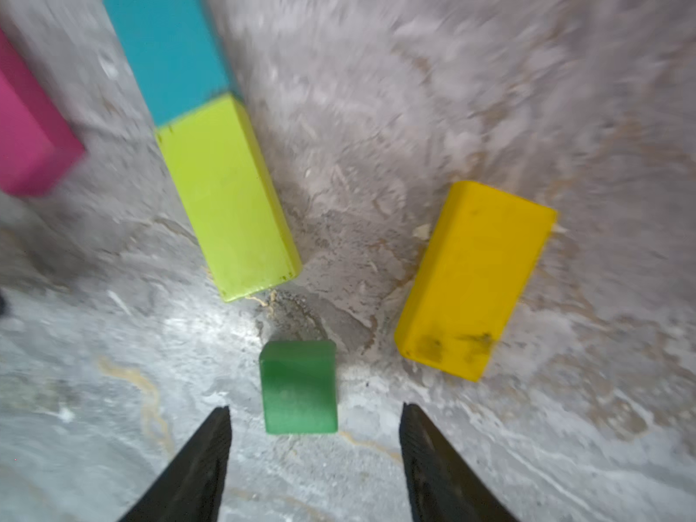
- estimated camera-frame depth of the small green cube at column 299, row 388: 11 cm
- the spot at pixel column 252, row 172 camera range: 9 cm
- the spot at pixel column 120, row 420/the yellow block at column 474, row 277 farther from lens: The spot at pixel column 120, row 420
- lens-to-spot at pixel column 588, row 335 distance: 13 cm
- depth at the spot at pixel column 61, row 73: 10 cm
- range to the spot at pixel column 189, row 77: 9 cm
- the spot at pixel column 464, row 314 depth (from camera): 11 cm
